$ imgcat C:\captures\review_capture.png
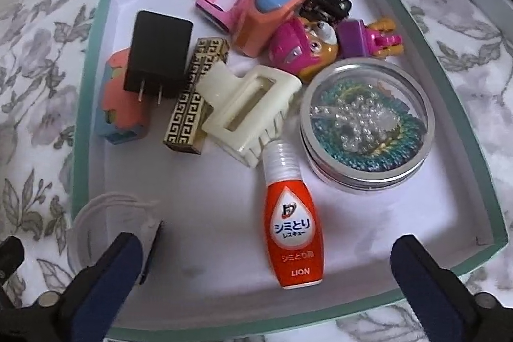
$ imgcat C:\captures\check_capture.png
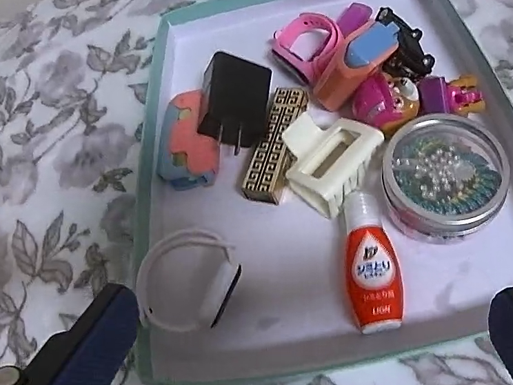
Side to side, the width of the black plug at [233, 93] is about 4.1 centimeters.
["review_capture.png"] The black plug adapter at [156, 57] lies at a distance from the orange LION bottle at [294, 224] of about 12.6 centimeters.
